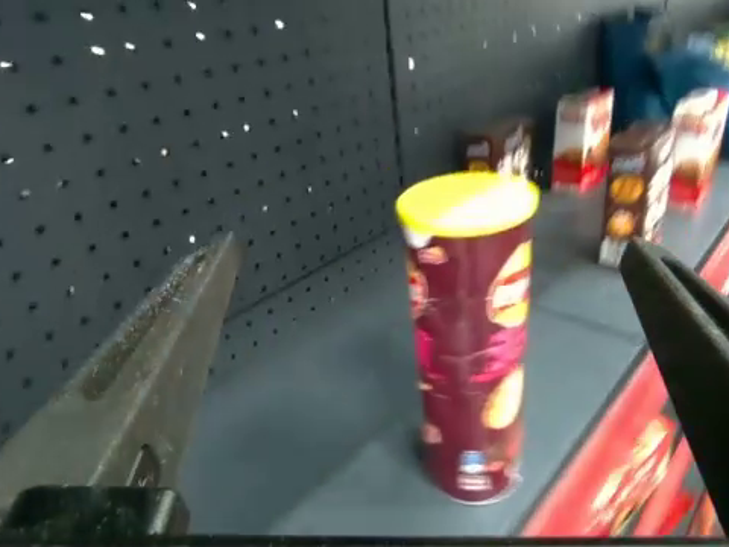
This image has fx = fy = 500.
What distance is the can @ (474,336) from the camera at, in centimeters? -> 27.8 cm
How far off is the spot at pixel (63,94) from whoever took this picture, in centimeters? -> 33.3 cm
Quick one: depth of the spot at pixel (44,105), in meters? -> 0.327 m
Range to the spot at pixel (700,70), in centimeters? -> 71.4 cm
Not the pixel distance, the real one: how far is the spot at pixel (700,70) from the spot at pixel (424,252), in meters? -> 0.713 m
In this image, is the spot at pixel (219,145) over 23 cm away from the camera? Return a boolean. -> true
